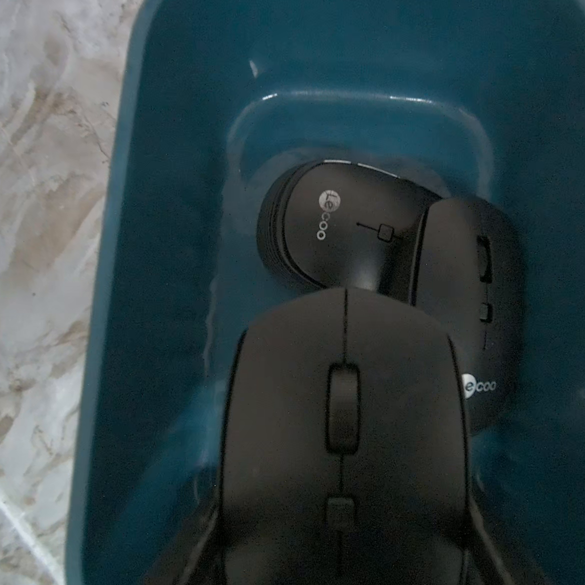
The planar move that aligns the end effector with the blue bin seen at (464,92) is 62 millimeters right and 101 millimeters up.
The forward distance from the fingertips along the gripper's axis to the blue bin is 119 millimeters.
